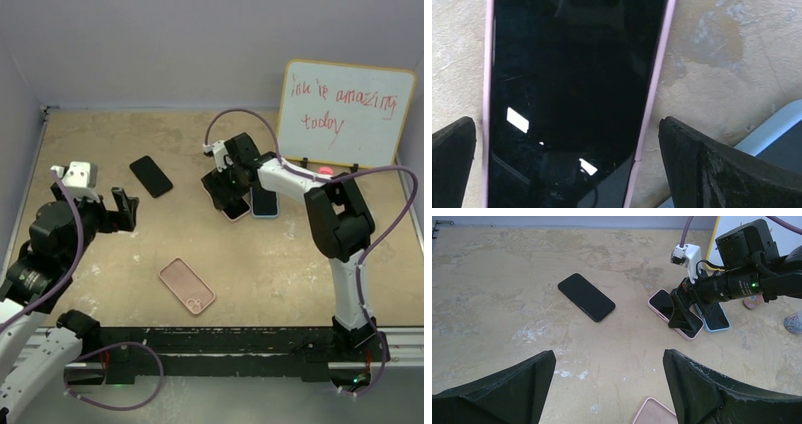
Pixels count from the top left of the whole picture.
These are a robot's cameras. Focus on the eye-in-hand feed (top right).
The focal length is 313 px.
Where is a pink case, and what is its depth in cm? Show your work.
Location: (576, 93)
Edge pixels: (484, 84), (652, 106)
Apparent size = √((652 - 484)² + (106 - 84)²) = 169 px
True size ≈ 7.6 cm
Distance = focal length × true size / apparent size = 313 × 7.6 / 169 = 14.1 cm
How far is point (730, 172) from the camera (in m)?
0.08
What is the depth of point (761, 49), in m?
0.14
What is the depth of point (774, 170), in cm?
8.3
